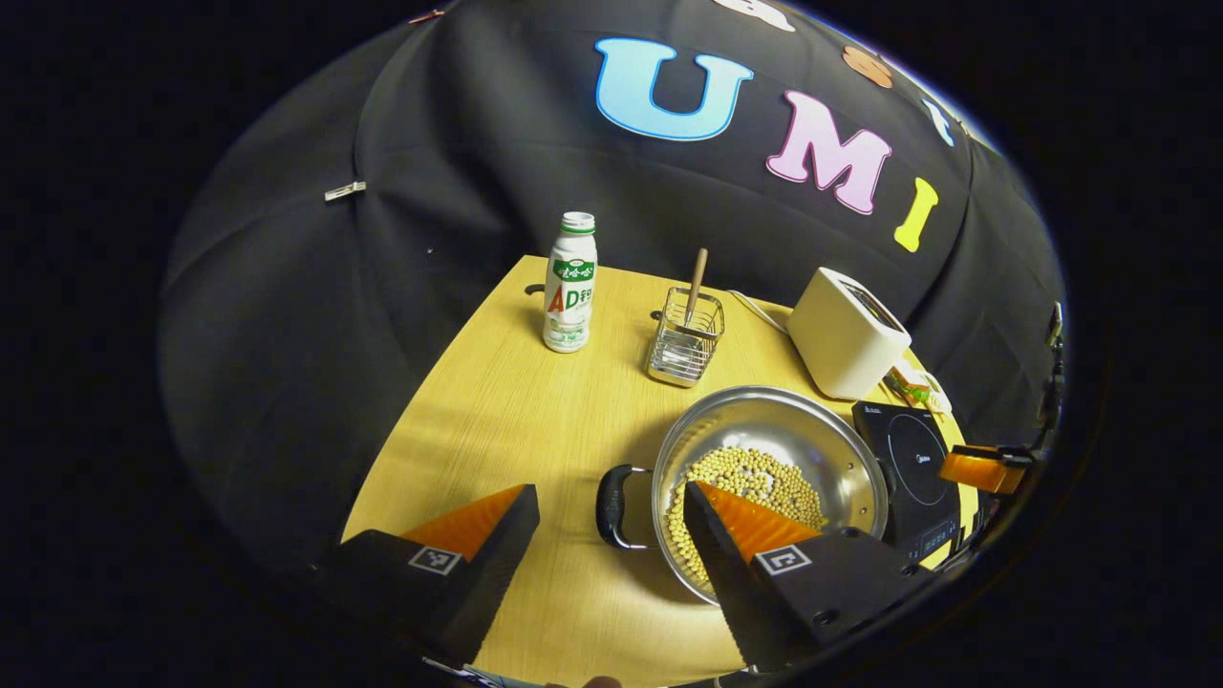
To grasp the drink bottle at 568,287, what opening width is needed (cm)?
Maybe 5.8 centimeters.
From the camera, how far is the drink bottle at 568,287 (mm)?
339 millimeters, roughly.
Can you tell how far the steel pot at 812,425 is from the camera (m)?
Estimated at 0.291 meters.
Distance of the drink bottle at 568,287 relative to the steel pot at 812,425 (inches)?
Looks like 13.4 inches.
